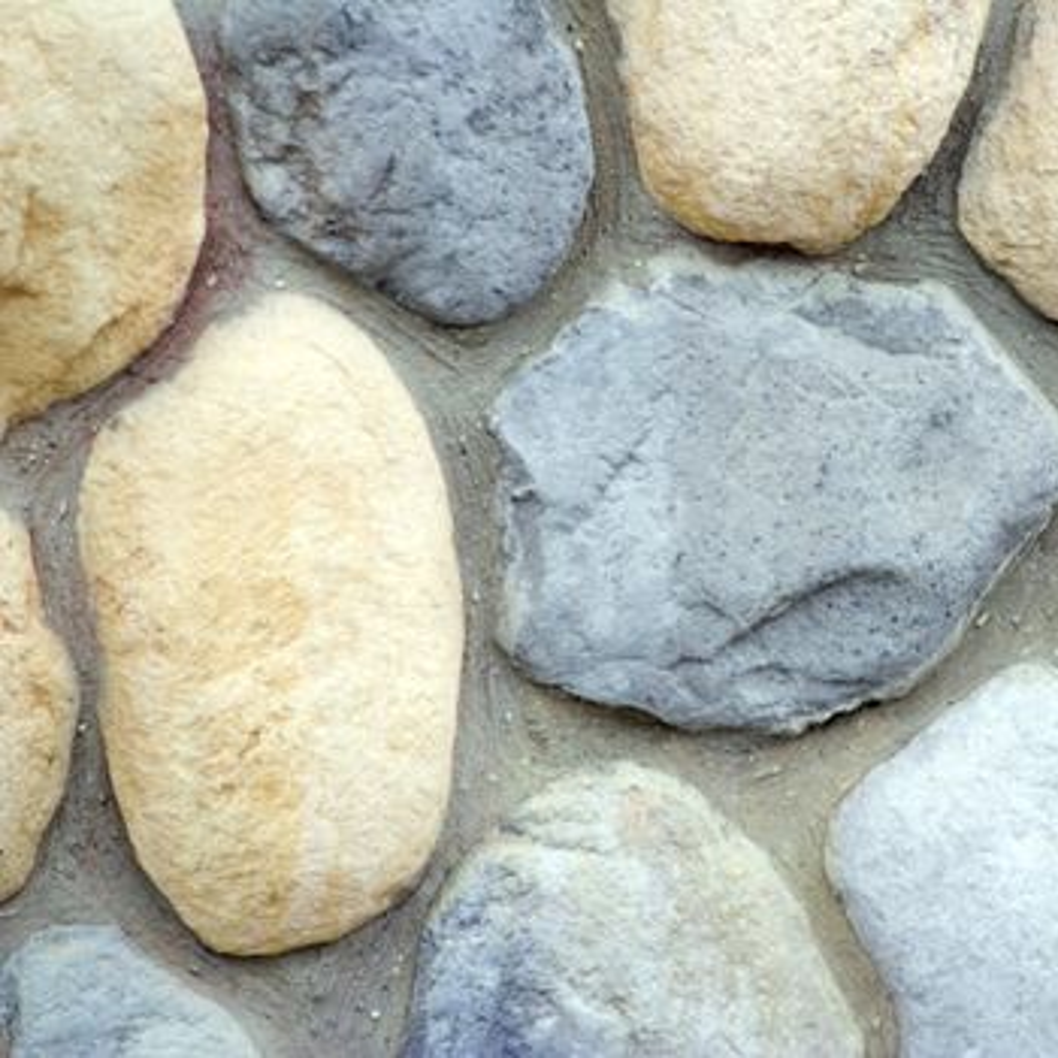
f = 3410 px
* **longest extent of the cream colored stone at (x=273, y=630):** 211 millimetres
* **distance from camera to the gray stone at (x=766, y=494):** 1162 millimetres
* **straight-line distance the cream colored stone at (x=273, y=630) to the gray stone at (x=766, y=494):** 173 millimetres
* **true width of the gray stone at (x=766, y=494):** 192 millimetres
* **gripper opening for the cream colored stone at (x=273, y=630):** 117 millimetres
